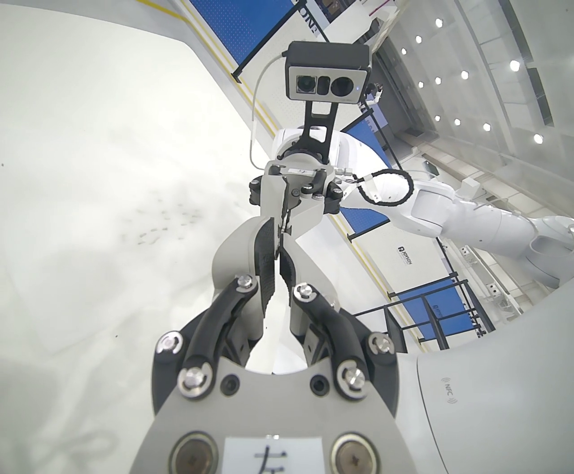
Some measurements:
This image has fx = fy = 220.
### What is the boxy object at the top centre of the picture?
It is a camera module with dark lenses on its front.

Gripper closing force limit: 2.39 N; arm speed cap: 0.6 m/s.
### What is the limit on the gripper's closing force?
2.39 N

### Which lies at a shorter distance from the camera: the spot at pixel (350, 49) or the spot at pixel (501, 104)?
the spot at pixel (350, 49)

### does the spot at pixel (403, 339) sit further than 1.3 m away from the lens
yes

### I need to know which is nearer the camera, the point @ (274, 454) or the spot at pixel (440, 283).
the point @ (274, 454)

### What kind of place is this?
A bright indoor robot workspace

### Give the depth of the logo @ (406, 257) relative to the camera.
3.79 m

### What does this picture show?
A wrist camera looks along a grey and black robot gripper towards another gripper with a camera mounted on it, attached to a white robot arm.

